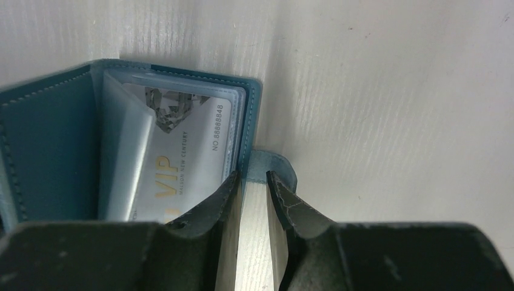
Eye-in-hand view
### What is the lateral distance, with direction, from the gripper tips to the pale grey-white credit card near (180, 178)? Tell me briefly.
Roughly 0.040 m left for the pale grey-white credit card near (180, 178).

